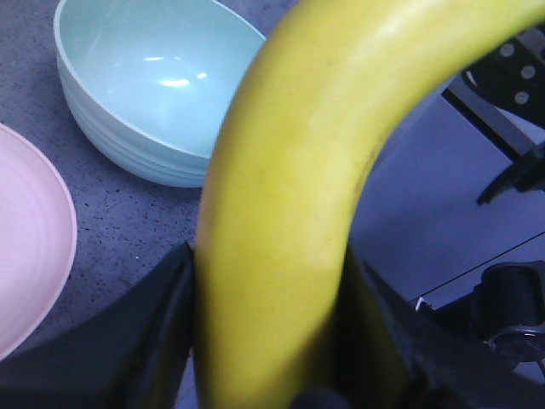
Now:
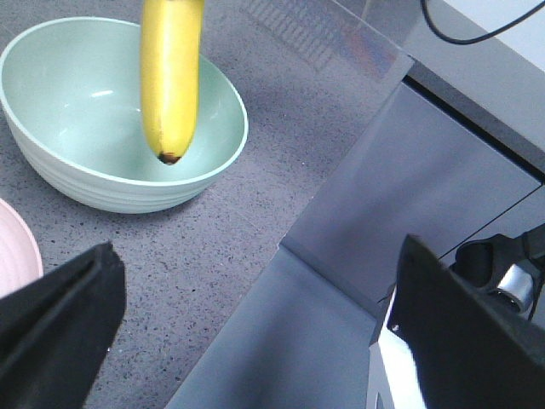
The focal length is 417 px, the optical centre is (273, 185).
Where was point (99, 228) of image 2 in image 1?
[134, 198]
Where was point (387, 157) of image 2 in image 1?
[410, 171]
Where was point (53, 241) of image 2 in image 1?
[86, 204]
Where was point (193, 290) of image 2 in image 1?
hidden
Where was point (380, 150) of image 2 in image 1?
[404, 163]
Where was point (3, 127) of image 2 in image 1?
[49, 79]
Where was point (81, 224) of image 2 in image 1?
[117, 191]
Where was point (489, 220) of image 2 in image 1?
[507, 249]
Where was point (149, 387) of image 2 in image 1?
hidden
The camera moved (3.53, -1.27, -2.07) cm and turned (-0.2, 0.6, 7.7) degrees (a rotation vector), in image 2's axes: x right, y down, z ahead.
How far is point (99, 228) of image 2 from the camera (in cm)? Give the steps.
Match in image 1: (134, 198)
Lens distortion: small
Without the rotation = (134, 198) rotated by (0.2, -0.6, -7.7) degrees = (132, 215)
Shift in x = 132 - 99 = 33 px
Pixels from centre = 132 - 273 = -141 px
Depth = (focal length * move right - pixels from centre * move ahead) / shift = (417 * 3.53 - (-141) * (-2.07)) / 33 = (1472.01 - 291.87) / 33 = 1180.14 / 33 = 35.8 cm
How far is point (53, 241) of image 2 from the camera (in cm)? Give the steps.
Match in image 1: (86, 204)
Lens distortion: small
Without the rotation = (86, 204) rotated by (0.2, -0.6, -7.7) degrees = (85, 228)
Shift in x = 85 - 53 = 32 px
Pixels from centre = 85 - 273 = -188 px
Depth = (focal length * move right - pixels from centre * move ahead) / shift = (417 * 3.53 - (-188) * (-2.07)) / 32 = (1472.01 - 389.16) / 32 = 1082.85 / 32 = 33.8 cm
